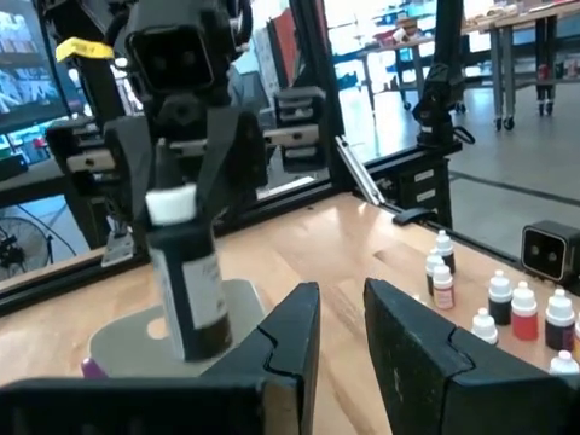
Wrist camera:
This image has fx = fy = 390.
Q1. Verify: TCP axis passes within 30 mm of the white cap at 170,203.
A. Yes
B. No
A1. B.

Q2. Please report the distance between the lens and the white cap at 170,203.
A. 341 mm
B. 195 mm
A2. B.

